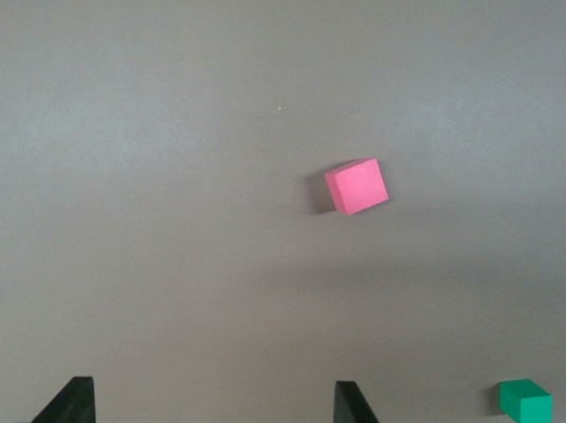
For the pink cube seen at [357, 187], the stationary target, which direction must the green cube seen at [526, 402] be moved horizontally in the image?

left

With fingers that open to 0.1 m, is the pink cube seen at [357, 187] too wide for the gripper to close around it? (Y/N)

N

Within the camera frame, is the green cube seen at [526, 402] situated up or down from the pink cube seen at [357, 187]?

down

